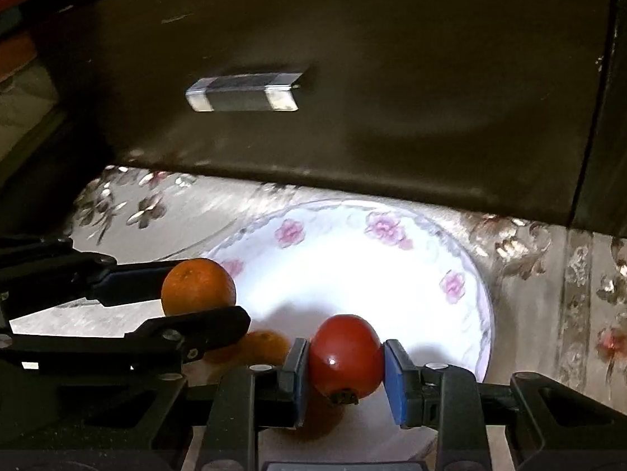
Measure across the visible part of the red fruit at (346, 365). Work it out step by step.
True size ≈ 2.9 cm
Opposite edges: (346, 315), (346, 403)
Size in pixels = 403 - 315 = 88 px
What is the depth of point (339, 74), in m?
0.238
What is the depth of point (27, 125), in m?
0.337
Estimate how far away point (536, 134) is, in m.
0.215
